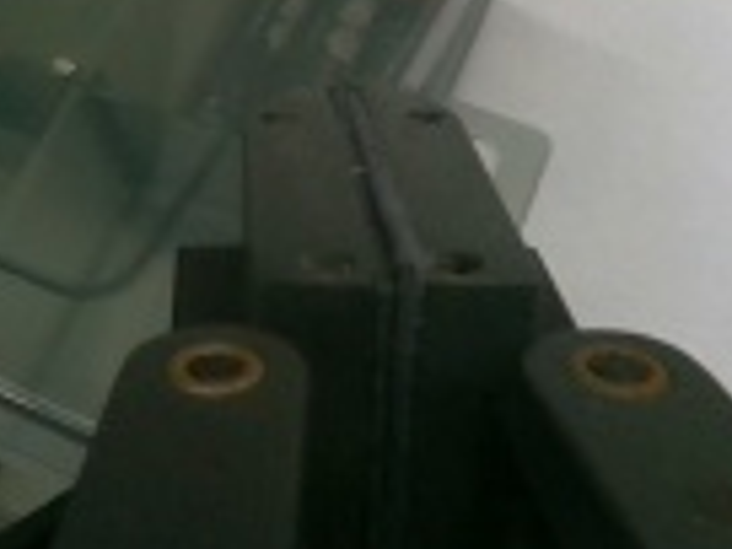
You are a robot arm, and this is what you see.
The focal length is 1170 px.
Quick check: how far is point 282,169 from point 298,514 (meters)? Roughly is fine. Leave out the unit.
Answer: 0.04
What is the distance between the camera and point 282,169 (meters)? Roughly is fine. Leave out the unit.
Answer: 0.10
If I drew a straight line from point 422,331 to point 363,244, how long would it be (meters)? Roughly is fine. Leave out the unit.
Answer: 0.01
which one closer to camera, point 460,196 or point 298,514?
Answer: point 298,514
